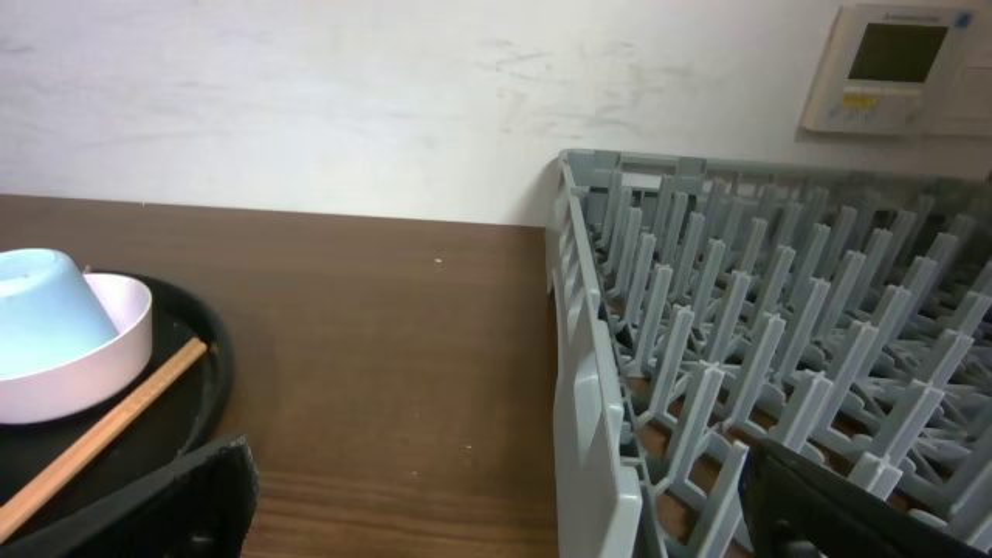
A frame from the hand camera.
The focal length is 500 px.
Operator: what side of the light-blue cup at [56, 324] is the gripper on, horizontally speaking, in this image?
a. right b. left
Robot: a
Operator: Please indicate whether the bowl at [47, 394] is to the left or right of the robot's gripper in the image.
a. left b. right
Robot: a
